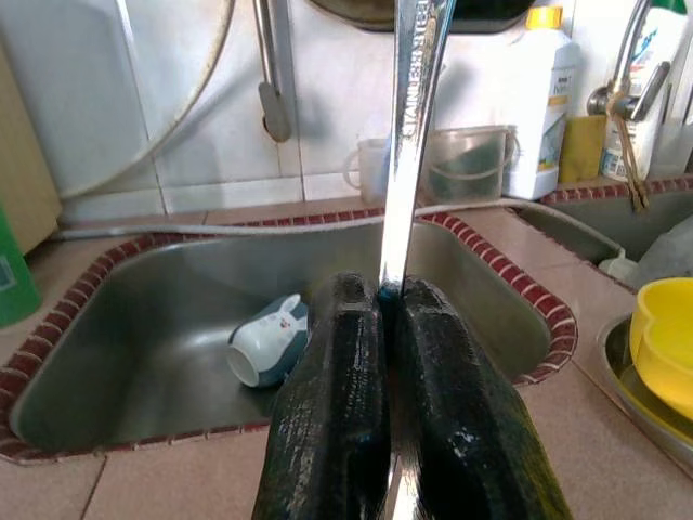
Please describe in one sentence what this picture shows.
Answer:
A black gripper holds a shiny metal utensil in front of a kitchen sink containing a small cup, with bottles, containers and a yellow item on the surrounding counter.
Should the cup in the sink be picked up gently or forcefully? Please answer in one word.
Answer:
Gently
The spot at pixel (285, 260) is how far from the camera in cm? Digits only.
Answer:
54.9
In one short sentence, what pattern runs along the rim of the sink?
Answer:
The rim is bordered by dark red segments separated by light lines.
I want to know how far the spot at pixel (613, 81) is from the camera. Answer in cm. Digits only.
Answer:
59.9
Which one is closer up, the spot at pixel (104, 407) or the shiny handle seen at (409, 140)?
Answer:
shiny handle seen at (409, 140)
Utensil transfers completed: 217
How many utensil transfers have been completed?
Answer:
217 transfers
